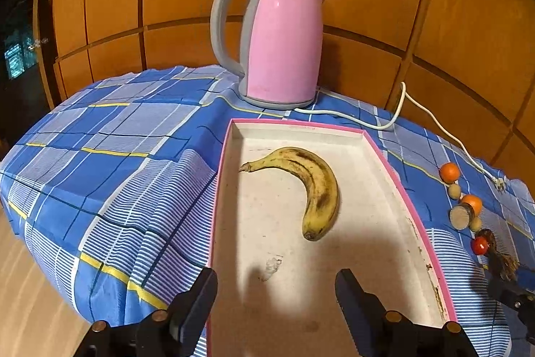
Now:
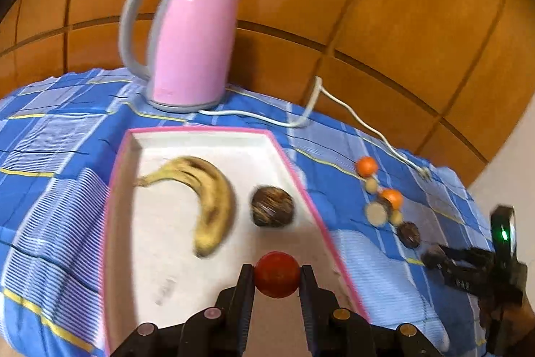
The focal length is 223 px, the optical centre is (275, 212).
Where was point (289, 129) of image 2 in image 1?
[379, 131]
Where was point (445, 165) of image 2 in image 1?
[517, 177]
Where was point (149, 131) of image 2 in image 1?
[252, 122]
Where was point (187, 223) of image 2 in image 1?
[295, 209]
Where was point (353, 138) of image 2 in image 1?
[436, 145]
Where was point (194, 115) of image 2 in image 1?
[289, 112]
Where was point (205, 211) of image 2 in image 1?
[316, 197]
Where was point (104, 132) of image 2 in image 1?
[203, 120]
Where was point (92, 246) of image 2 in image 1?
[196, 221]
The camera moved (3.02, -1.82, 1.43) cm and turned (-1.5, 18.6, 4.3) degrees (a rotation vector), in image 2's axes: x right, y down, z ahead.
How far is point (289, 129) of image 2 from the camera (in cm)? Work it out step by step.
Same point in image 1: (379, 131)
Lens distortion: too large to triangulate
Depth by eye ≈ 37.8 cm
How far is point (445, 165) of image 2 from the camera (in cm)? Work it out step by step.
Same point in image 1: (517, 177)
Lens distortion: too large to triangulate
Depth by eye ≈ 59.3 cm
